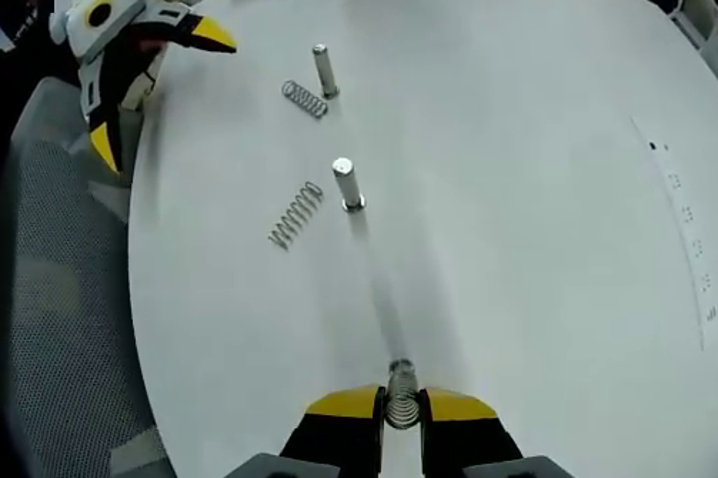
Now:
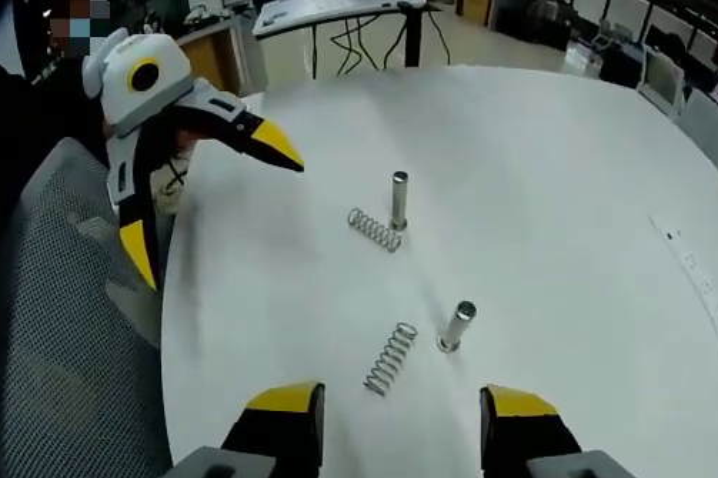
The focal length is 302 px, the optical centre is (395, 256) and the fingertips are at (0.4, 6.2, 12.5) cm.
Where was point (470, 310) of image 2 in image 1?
[348, 164]
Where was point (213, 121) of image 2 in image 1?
[163, 28]
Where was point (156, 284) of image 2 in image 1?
[117, 167]
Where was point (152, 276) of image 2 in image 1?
[114, 162]
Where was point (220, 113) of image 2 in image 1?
[168, 20]
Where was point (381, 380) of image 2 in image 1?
[285, 234]
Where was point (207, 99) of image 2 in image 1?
[157, 12]
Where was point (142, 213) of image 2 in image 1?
[106, 116]
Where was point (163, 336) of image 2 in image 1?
[131, 211]
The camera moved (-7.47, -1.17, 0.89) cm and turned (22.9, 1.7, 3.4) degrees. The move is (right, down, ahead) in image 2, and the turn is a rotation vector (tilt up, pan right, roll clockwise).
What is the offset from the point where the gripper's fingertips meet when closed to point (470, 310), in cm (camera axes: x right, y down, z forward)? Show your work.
In image 1: (348, 164)
Lens distortion: small
Corrected for the turn = (348, 164) rotated by (-22.9, -1.7, -3.4) degrees = (339, 290)
Parallax in x = 339 - 470 = -131 px
Pixels from centre = 339 - 395 = -56 px
Depth = (focal length × move right - pixels from centre × move ahead) / parallax = (302 × (-7.47) - (-56) × 0.89) / (-131) = (-2255.94 - (-49.84)) / (-131) = -2206.1 / (-131) = 16.8 cm
Right of the camera = (x - centre x) × depth / focal length = (470 - 395) × 16.8 / 302 = 4.2 cm
Down from the camera = (y - centre y) × depth / focal length = (310 - 256) × 16.8 / 302 = 3.0 cm
Offset = (right, down, depth) - fingertips = (4.2, 3.0, 16.8) - (0.4, 6.2, 12.5) = (3.8, -3.2, 4.3) cm
Between the fingers? no
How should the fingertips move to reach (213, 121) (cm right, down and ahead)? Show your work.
In image 1: (163, 28)
Lens distortion: too large to triangulate
Estimated depth ≈ 18.2 cm
Right of the camera ≈ -13.8 cm
Down from the camera ≈ -10.2 cm
Offset = (right, down, depth) - fingertips = (-13.8, -10.2, 18.2) - (0.4, 6.2, 12.5) = (-14.2, -16.4, 5.7) cm
Between the fingers? no
